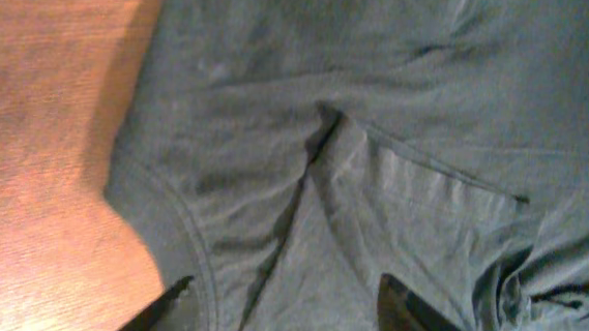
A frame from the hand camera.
> Quick one: depth of the spot at pixel (234, 116), in millimeters? No need to be exact.
approx. 168 mm
> What's the 3D distance the spot at pixel (455, 142) to the spot at pixel (13, 160), in millimeters? No need to be exact.
approx. 238 mm
> Please tell me the depth of the spot at pixel (455, 142) as seen from the camera. (Unit: millimeters) No need to be exact.
approx. 220 mm
> distance from the spot at pixel (151, 190) to the spot at pixel (234, 116), in millimeters? No need to be exact.
approx. 54 mm
> What is the depth value of the spot at pixel (478, 164), in millimeters? No need to be exact.
approx. 230 mm
> The spot at pixel (151, 190) is how far from the camera, in millimeters? No need to be exact.
approx. 159 mm
> What is the direct line distance between the spot at pixel (478, 164) and the spot at pixel (27, 23), in millimeters? No need to be exact.
approx. 259 mm
